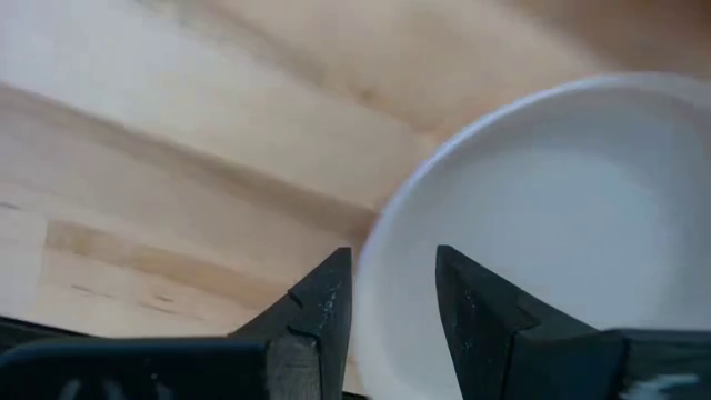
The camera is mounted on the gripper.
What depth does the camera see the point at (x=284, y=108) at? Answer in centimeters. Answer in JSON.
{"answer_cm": 13.4}
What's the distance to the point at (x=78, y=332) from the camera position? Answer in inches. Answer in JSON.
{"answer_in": 6.2}
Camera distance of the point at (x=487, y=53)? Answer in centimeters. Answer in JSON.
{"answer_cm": 13.5}
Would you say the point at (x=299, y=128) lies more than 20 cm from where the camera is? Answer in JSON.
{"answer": false}
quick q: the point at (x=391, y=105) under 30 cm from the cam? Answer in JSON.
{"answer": true}
